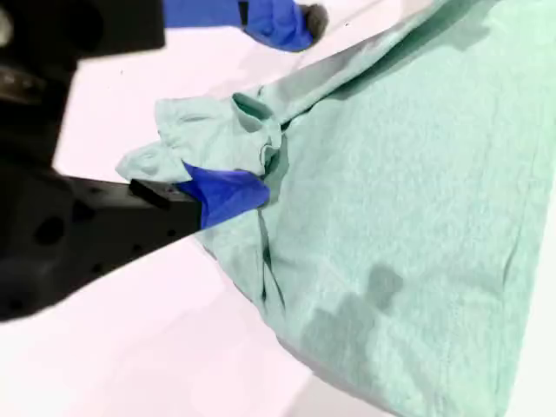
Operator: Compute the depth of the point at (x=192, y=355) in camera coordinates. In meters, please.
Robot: Maybe 0.199 meters.
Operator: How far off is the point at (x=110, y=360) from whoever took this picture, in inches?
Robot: Its depth is about 9.0 inches.
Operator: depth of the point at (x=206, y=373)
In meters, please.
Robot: It's about 0.189 meters away.
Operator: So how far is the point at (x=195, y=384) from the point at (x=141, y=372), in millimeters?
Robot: Approximately 43 millimeters.
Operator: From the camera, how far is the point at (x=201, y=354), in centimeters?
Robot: Its depth is about 19.6 centimeters.
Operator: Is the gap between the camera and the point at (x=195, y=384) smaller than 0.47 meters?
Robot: yes
